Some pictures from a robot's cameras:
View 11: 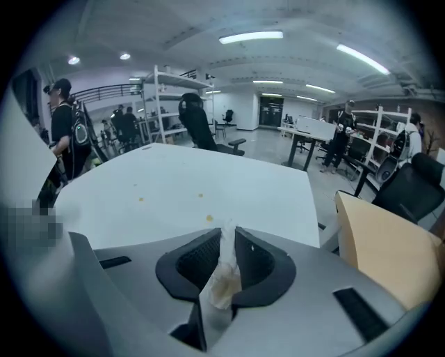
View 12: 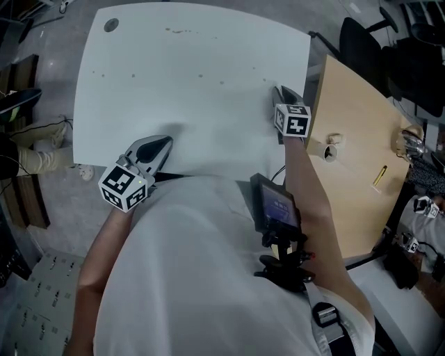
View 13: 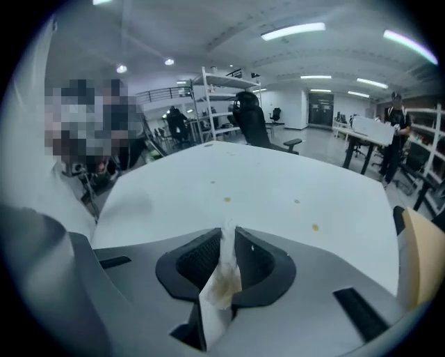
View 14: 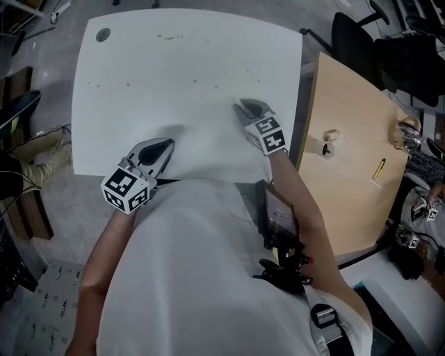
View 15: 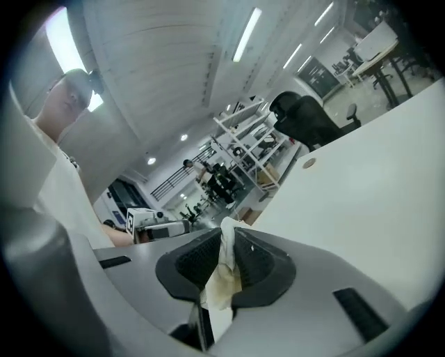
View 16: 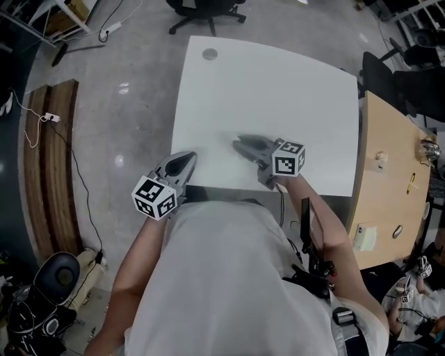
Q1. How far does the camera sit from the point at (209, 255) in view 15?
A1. I'd say 7.8cm.

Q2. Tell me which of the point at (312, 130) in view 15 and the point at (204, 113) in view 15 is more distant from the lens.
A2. The point at (204, 113) in view 15 sits farther back.

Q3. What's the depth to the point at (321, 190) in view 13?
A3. It's 16.1cm away.

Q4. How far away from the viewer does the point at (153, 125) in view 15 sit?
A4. The point at (153, 125) in view 15 sits about 204.3cm away.

